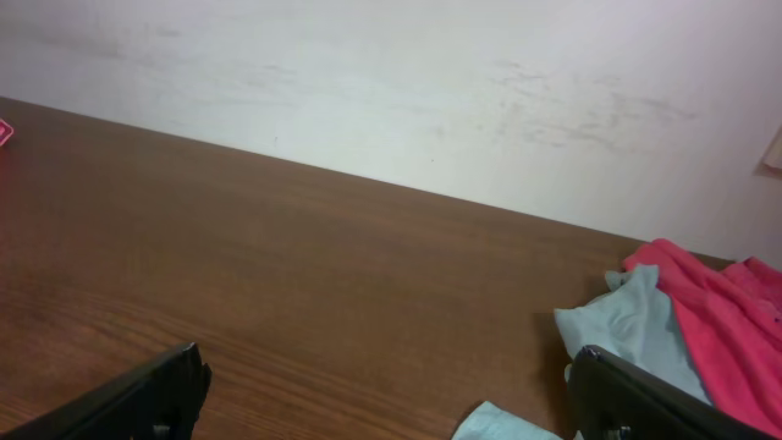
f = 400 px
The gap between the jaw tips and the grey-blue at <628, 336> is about 0.326 m.
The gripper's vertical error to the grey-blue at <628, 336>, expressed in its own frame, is 0.161 m down.
